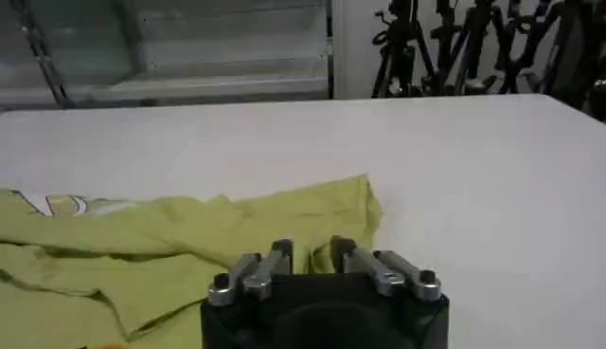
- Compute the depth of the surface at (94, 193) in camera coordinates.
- I'd say 0.373 meters.
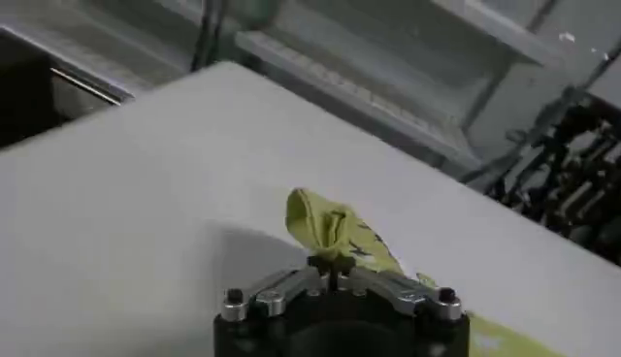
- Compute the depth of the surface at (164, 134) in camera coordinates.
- I'd say 0.340 meters.
